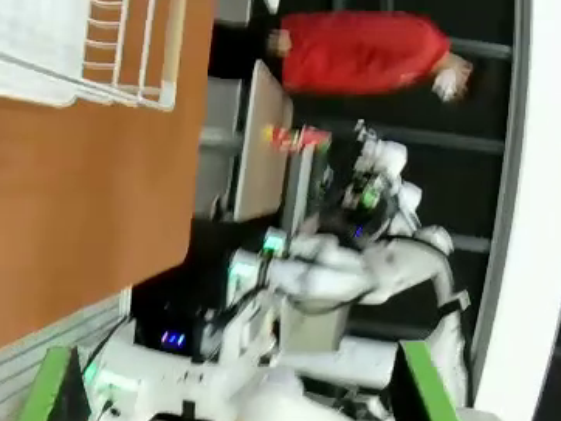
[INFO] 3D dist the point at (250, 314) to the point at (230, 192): 0.5 metres
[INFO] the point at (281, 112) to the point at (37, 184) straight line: 1.9 metres
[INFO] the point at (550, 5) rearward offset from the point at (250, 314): 1.0 metres
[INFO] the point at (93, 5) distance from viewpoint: 0.6 metres
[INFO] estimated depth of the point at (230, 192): 2.2 metres
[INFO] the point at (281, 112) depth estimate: 2.4 metres
